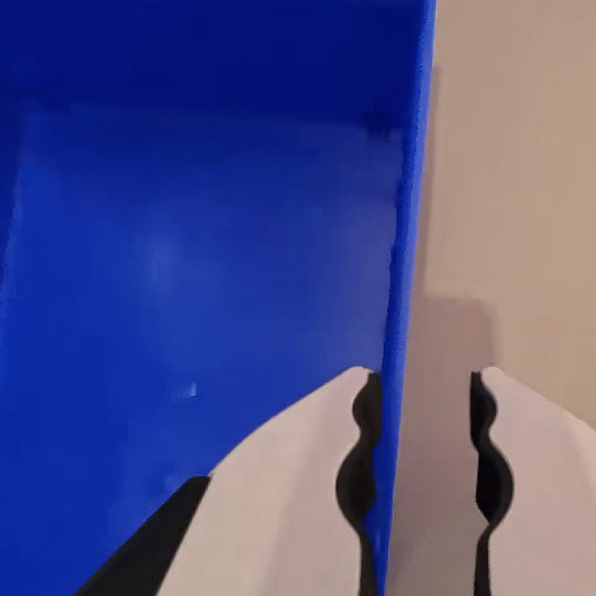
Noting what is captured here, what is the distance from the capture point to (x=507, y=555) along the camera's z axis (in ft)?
0.231

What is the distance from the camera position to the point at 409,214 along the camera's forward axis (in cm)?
17.5

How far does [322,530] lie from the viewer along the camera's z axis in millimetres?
82

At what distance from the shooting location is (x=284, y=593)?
0.072 m

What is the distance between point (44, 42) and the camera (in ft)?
0.972
